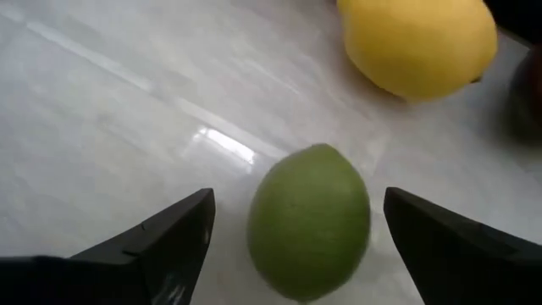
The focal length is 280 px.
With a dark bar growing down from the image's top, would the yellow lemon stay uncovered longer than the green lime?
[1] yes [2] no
2
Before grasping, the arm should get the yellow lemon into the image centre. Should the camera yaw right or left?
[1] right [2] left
1
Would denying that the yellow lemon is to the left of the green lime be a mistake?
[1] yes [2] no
2
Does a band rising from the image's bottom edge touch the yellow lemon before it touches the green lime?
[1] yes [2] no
2
